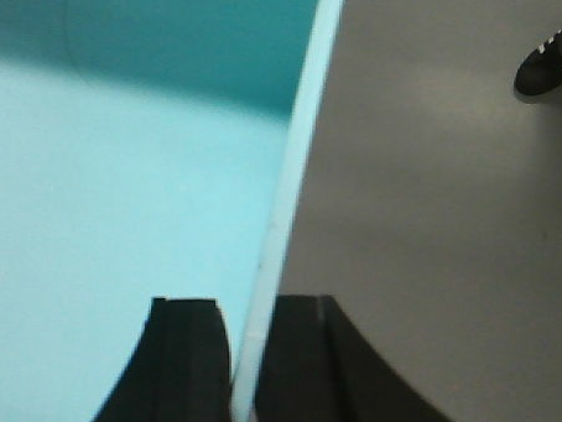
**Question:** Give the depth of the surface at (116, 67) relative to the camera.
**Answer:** 20.9 centimeters.

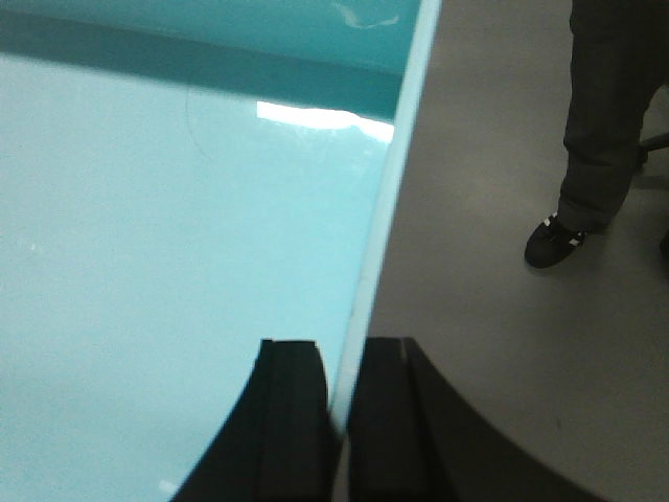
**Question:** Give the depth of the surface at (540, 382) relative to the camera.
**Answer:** 121.0 centimeters.

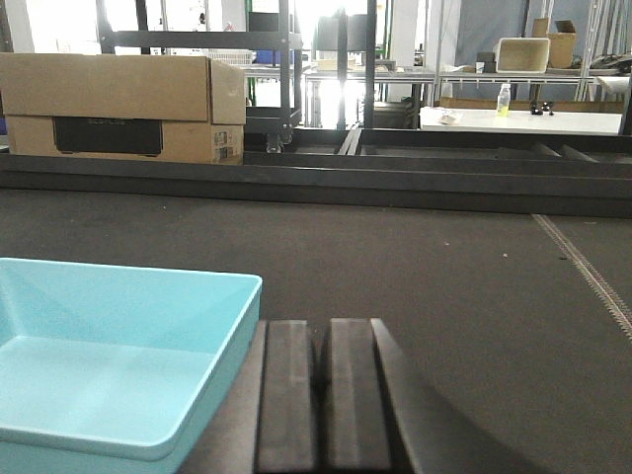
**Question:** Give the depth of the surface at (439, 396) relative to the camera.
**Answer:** 8.8 centimeters.

